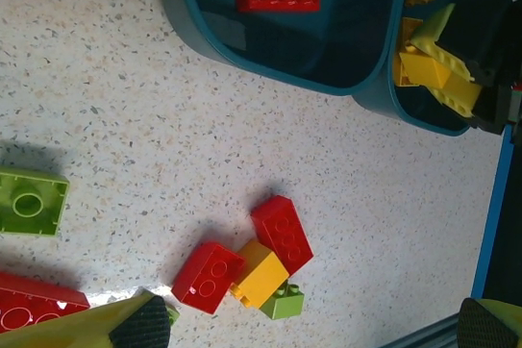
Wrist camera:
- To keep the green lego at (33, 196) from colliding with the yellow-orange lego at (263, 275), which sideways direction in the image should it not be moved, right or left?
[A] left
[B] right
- B
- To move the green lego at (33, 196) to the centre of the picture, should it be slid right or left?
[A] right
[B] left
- A
